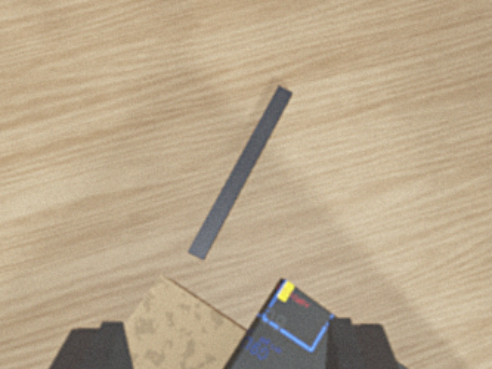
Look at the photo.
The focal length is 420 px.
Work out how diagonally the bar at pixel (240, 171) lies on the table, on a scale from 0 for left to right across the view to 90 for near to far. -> 63 deg.
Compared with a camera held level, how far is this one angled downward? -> 73 deg.
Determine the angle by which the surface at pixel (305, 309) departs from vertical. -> 68 deg.
